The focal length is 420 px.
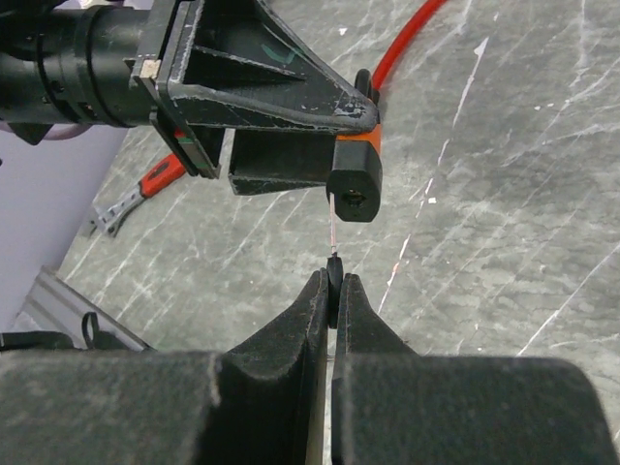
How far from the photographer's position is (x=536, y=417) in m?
0.029

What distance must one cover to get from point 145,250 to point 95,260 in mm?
103

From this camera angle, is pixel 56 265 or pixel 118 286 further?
pixel 56 265

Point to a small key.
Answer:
(333, 263)

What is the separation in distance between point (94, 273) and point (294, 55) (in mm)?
528

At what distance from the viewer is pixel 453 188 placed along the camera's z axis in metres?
0.368

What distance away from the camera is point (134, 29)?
0.662 ft

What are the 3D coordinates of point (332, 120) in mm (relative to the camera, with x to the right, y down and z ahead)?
(10, -47, 175)

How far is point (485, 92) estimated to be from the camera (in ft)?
1.243

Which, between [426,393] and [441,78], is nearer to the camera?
[426,393]

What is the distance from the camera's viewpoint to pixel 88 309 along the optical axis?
1.929ft

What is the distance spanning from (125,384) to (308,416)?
0.033 metres

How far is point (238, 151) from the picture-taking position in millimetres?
230

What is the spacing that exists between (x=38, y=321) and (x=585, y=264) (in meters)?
0.691

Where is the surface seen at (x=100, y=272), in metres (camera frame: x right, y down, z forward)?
(-0.284, 0.055, 0.604)

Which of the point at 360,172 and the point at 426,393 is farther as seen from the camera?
the point at 360,172

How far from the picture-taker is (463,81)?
1.296 ft

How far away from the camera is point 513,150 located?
349 millimetres
